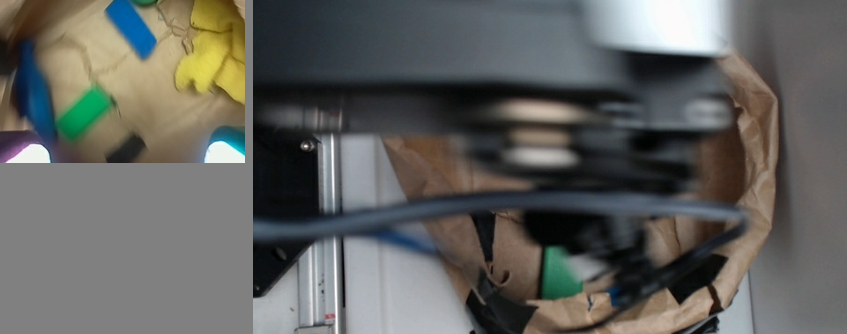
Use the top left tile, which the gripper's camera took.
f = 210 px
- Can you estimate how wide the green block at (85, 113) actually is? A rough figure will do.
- 3 cm.
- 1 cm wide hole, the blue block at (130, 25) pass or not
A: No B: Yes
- A
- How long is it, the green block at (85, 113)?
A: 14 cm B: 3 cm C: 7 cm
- C
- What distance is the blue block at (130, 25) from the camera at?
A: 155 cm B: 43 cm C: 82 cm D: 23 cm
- D
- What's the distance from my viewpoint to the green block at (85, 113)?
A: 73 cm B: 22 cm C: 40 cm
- B
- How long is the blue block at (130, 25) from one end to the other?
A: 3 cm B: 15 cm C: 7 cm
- C
